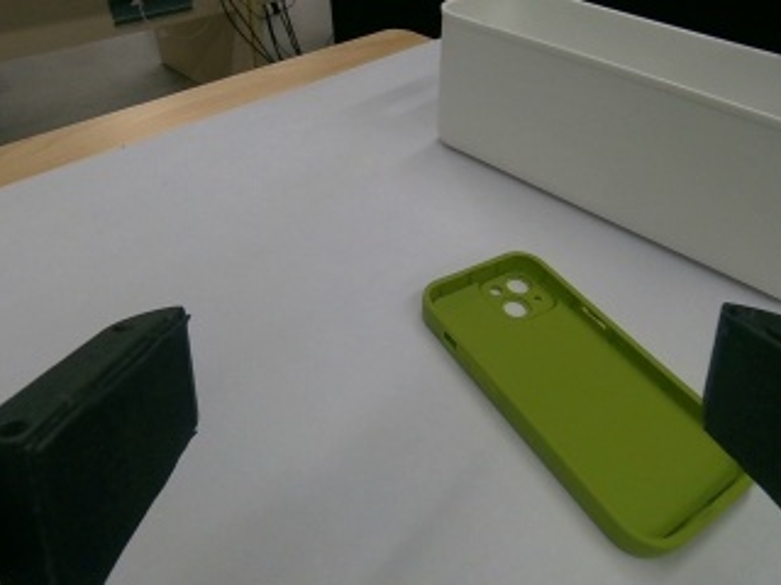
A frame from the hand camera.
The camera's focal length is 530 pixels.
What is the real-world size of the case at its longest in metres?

0.153

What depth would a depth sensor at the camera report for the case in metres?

0.239

